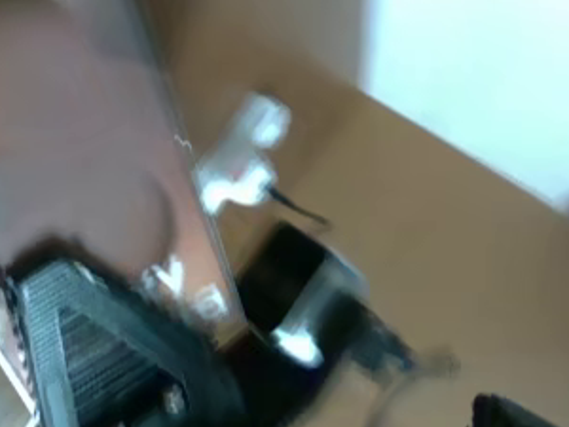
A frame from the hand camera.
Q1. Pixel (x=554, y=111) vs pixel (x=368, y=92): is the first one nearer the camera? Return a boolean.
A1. true

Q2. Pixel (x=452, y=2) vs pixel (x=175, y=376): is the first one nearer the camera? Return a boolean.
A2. false

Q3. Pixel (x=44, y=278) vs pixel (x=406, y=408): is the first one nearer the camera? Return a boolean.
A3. true

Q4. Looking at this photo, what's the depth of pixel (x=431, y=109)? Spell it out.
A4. one hundred centimetres

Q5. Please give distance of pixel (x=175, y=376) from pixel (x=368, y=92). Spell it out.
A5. ninety-seven centimetres

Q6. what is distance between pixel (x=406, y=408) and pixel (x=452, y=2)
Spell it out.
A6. fifty-eight centimetres

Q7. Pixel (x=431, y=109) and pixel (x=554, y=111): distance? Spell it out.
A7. twenty-three centimetres

